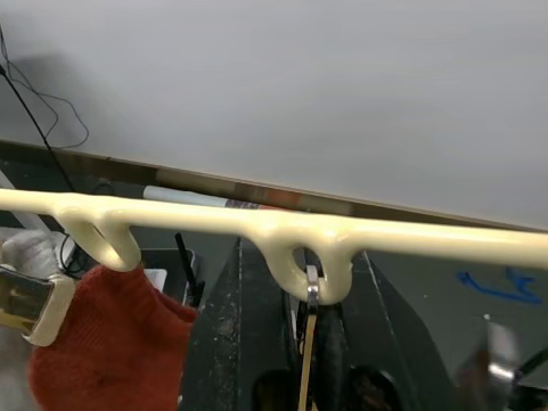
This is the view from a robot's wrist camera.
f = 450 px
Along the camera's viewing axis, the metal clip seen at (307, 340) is seven centimetres out.
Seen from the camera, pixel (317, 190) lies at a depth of one hundred six centimetres.
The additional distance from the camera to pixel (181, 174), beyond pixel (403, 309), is one hundred twelve centimetres.
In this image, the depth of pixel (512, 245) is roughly six centimetres.
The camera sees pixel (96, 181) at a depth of one hundred thirty-five centimetres.
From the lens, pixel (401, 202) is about ninety-nine centimetres away.
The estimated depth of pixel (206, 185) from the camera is one hundred nineteen centimetres.
